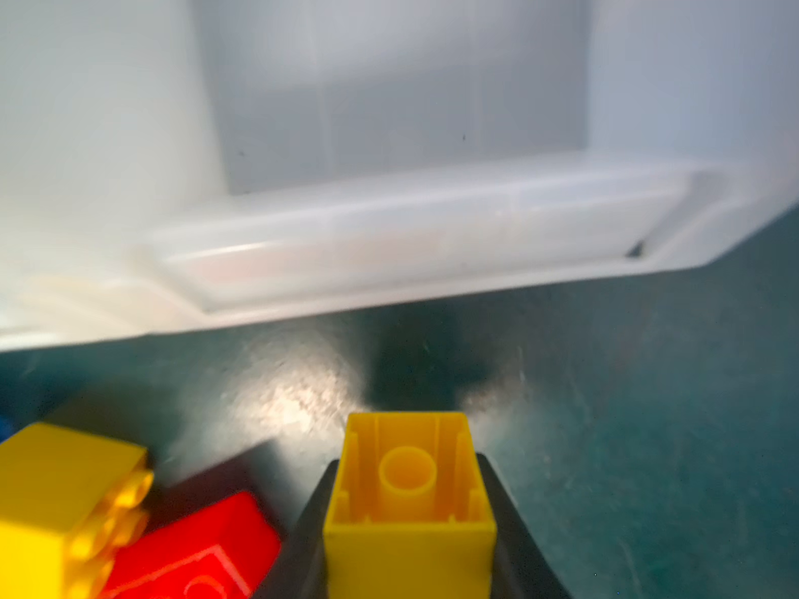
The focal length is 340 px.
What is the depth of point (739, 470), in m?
0.123
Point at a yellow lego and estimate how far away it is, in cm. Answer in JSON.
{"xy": [409, 528], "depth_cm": 6.9}
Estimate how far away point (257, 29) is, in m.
0.090
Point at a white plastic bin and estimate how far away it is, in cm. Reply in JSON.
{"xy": [555, 108], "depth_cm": 9.5}
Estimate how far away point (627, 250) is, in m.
0.071
